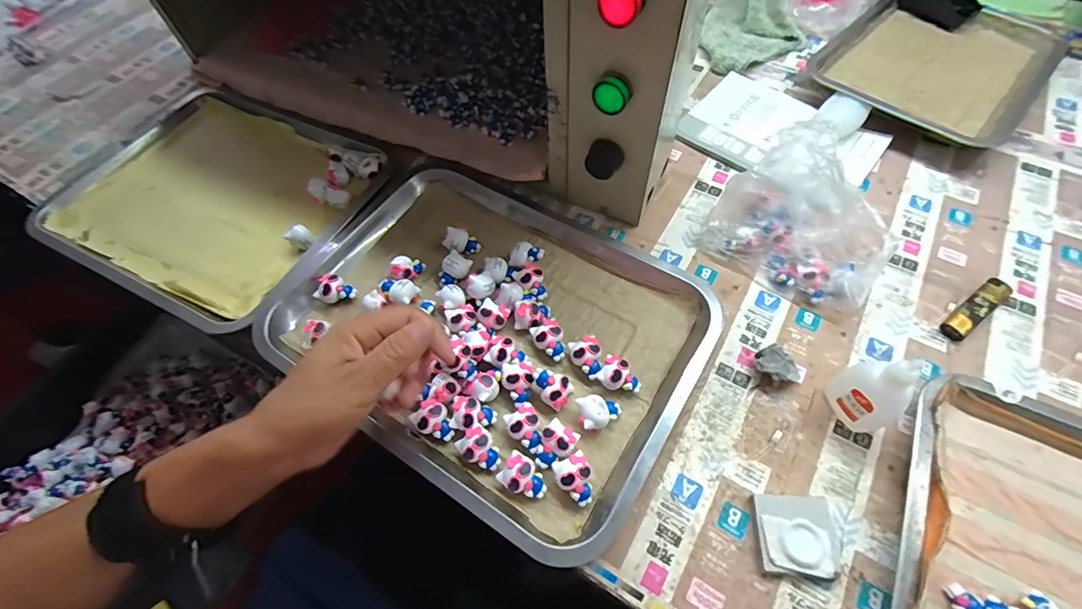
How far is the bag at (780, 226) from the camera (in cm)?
42.2
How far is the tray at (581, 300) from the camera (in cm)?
41.5
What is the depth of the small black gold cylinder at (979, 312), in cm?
41.5
